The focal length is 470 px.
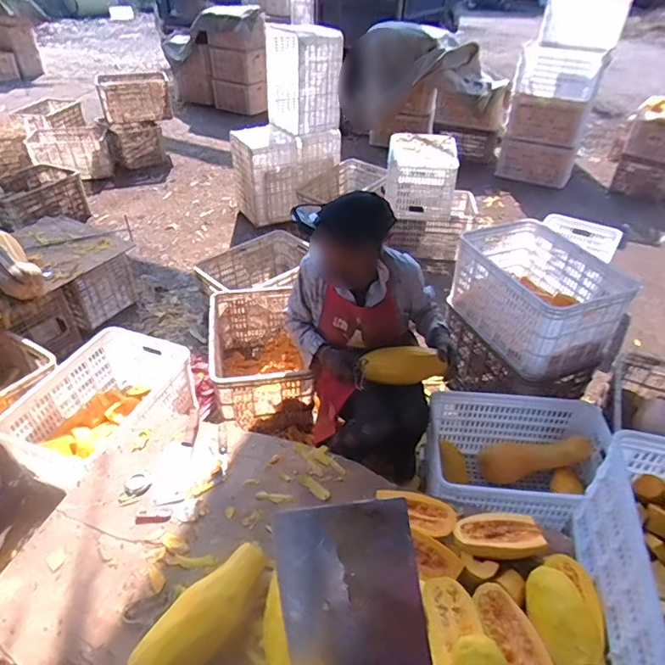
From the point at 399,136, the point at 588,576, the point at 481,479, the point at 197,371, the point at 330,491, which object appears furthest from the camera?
the point at 399,136

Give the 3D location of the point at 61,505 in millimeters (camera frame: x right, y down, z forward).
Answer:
(-653, 418, 1140)

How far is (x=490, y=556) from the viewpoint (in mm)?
1059

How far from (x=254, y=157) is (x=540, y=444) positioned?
196.1cm

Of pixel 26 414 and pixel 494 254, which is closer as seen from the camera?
pixel 26 414

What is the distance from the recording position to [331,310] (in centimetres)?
144.9

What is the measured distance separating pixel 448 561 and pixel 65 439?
123.6 cm

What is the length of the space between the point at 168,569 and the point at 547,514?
989 mm

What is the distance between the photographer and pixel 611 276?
1684 mm

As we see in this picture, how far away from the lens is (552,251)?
180.9 cm

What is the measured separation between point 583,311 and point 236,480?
3.939ft

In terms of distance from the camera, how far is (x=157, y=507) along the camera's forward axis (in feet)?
3.819

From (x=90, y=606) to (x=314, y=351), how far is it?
846 mm

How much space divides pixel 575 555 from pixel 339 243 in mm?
987

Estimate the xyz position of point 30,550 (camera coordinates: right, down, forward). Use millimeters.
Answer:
(-680, 491, 1065)

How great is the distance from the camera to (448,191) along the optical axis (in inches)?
93.07

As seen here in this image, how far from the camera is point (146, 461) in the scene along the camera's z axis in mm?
1264

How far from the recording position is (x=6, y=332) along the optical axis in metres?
1.662

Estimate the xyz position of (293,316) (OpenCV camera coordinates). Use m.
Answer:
(-0.129, -0.051, 1.549)

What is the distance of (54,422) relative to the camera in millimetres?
1551

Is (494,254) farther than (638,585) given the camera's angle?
Yes

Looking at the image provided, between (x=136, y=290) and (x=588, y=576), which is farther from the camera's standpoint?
(x=136, y=290)

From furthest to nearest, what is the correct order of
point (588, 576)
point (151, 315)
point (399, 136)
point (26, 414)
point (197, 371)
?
point (399, 136) > point (151, 315) > point (197, 371) > point (26, 414) > point (588, 576)
